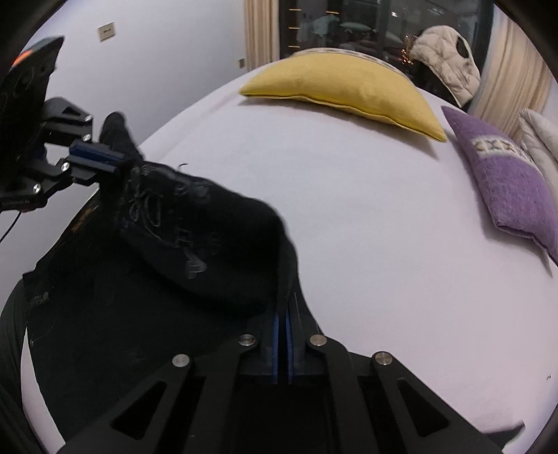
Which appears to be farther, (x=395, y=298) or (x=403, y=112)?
(x=403, y=112)

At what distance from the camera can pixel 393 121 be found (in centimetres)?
39.2

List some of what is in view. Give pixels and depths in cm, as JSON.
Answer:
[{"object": "pants", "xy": [145, 265], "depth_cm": 18.5}]

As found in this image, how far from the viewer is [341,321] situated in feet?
0.685

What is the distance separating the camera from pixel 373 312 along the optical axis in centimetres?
21.4

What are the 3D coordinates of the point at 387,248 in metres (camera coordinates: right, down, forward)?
(0.143, 0.010, 0.257)

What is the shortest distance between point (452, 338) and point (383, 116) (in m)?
0.461

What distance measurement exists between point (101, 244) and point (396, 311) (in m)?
0.352

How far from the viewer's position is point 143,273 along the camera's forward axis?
0.184 metres

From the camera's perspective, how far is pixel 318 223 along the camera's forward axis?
0.271 meters

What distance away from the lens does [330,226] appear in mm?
270

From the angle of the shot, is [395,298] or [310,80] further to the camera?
[310,80]

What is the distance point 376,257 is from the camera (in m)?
0.249

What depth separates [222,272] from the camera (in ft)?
0.530

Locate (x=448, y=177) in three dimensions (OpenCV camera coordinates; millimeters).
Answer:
(383, -143, 361)

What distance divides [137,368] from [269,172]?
30.0 cm

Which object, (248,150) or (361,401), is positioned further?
(248,150)

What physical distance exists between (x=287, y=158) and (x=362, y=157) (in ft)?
0.458
